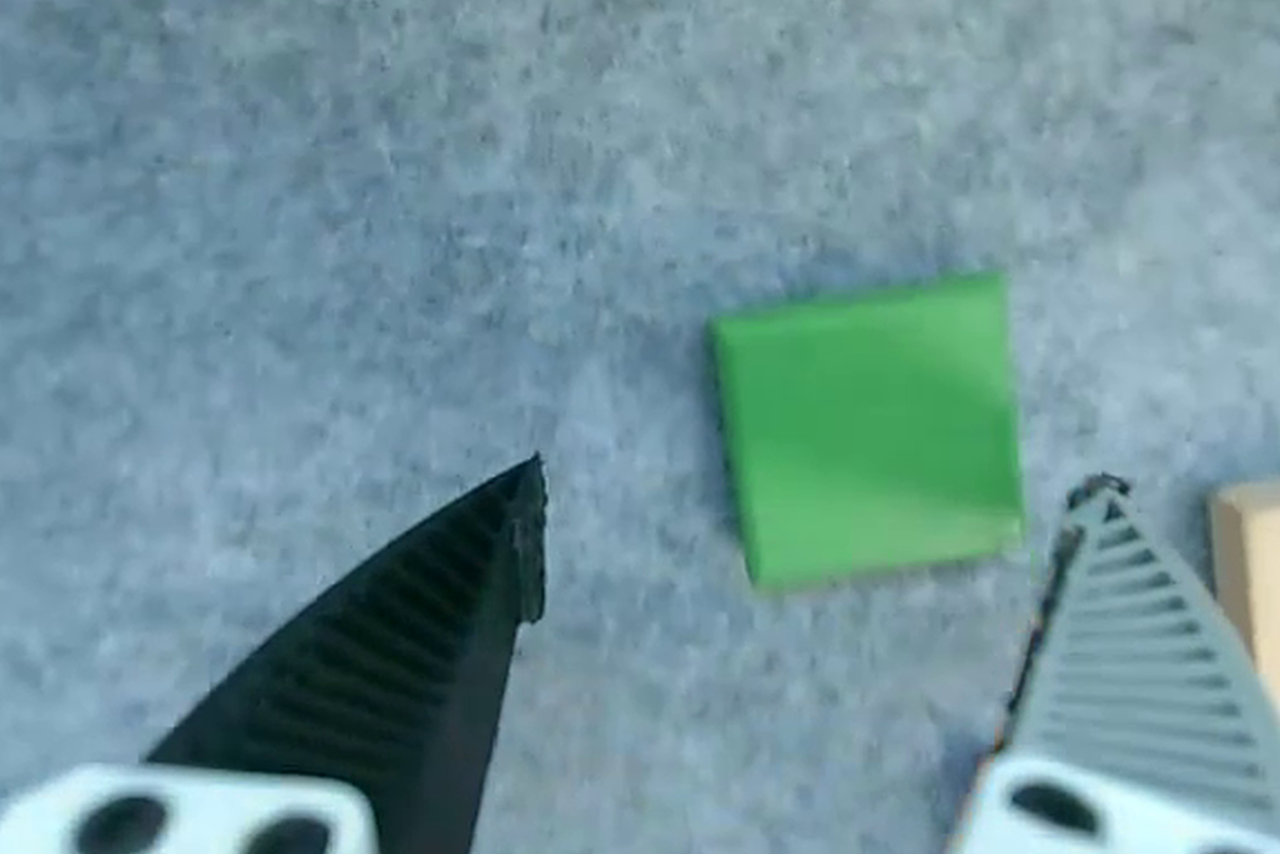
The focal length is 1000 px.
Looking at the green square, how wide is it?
About 35 mm across.
